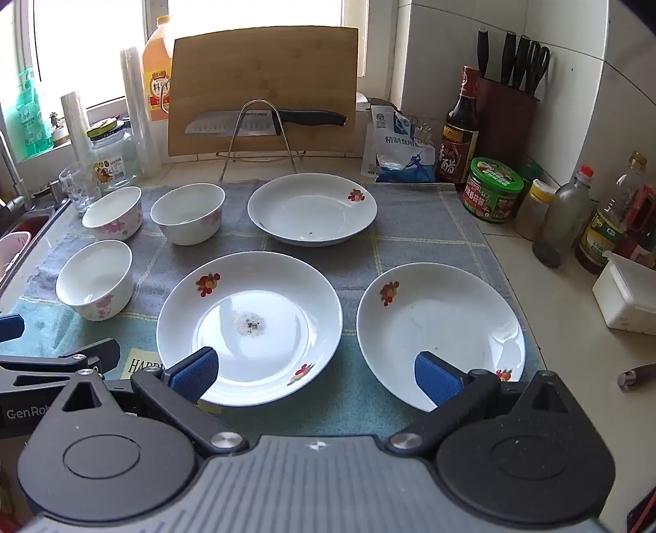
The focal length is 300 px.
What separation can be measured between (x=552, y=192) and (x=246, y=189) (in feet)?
1.762

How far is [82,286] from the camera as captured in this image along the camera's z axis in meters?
0.310

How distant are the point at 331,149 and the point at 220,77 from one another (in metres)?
0.256

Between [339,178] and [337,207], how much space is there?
55 millimetres

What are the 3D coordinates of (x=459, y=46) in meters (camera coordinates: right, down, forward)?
(0.287, -0.465, 0.428)

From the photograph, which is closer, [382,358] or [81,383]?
[81,383]

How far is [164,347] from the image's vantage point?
260 mm

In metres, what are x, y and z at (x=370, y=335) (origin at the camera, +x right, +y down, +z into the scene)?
(0.053, 0.057, 0.294)

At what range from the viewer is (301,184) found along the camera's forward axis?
1.585 feet

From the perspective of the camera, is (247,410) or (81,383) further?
(247,410)

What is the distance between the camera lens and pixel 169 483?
0.038 m

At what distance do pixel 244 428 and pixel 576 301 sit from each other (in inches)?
19.31

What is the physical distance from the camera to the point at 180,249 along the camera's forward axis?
1.318ft

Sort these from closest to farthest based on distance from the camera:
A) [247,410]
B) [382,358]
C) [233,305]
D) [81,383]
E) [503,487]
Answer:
[503,487] → [81,383] → [247,410] → [382,358] → [233,305]

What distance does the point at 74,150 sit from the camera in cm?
49.2

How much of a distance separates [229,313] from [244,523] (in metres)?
0.300

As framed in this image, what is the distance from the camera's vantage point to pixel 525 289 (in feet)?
1.191

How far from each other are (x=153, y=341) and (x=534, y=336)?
1.480ft

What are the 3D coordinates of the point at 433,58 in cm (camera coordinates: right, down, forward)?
(23.3, -43.8, 45.8)

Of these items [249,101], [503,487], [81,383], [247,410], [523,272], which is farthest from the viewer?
[249,101]

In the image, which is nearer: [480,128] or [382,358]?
[382,358]

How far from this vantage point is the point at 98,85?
0.580 m

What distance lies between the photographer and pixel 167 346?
0.866ft
